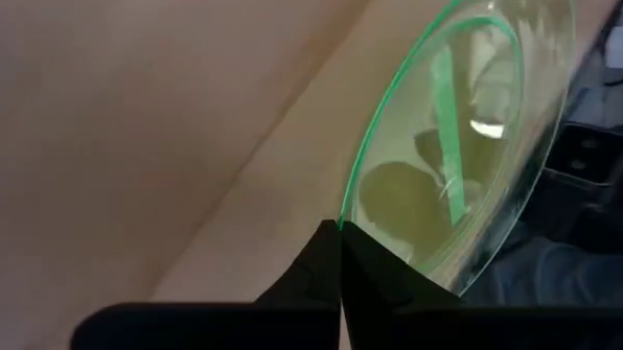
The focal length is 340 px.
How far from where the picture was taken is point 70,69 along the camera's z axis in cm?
7.0

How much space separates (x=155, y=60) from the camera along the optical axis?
0.080 meters

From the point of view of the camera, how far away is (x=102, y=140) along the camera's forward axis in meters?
0.078

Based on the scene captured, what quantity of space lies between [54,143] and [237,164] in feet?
0.149

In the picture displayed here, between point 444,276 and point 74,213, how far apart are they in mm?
215

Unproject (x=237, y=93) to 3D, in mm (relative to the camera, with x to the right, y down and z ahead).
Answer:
(-21, -23, 96)

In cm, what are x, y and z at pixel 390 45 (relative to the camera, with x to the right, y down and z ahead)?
(3.0, -4.9, 13.0)

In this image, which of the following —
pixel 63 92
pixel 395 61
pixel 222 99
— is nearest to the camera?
pixel 63 92

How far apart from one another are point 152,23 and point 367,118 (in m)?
0.082

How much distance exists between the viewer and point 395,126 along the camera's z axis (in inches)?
5.75

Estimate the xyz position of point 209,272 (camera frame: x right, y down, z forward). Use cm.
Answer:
(-3.3, 3.1, 10.8)

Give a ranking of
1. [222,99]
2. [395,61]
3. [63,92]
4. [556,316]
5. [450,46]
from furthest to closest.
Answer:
1. [450,46]
2. [395,61]
3. [222,99]
4. [63,92]
5. [556,316]

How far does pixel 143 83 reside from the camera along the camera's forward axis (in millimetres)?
80

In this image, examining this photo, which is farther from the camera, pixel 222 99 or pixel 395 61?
pixel 395 61

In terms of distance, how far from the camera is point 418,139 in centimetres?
15.9

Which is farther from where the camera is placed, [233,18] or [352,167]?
[352,167]

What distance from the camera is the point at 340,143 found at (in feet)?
0.421

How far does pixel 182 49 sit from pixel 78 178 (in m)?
0.039

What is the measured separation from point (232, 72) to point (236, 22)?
13 mm

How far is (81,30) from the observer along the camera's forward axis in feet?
0.227

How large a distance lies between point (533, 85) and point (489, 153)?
0.195 ft

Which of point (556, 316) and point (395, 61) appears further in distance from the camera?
point (395, 61)

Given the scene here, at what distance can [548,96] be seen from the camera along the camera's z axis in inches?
9.68
